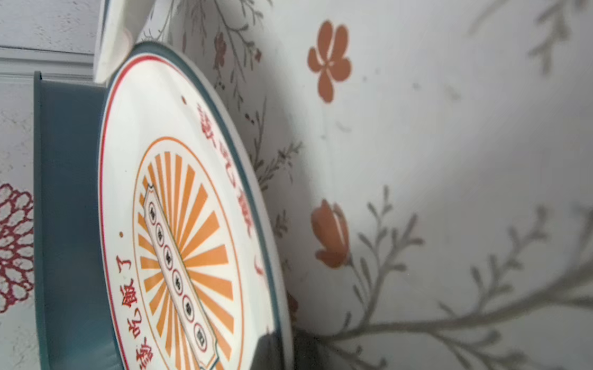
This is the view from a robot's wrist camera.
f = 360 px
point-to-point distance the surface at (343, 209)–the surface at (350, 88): 2.6 centimetres
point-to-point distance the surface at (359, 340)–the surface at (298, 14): 7.7 centimetres
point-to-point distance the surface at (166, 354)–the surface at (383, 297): 15.2 centimetres
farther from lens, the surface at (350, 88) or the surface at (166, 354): The surface at (166, 354)
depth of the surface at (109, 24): 13.1 centimetres
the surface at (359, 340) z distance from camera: 8.5 centimetres
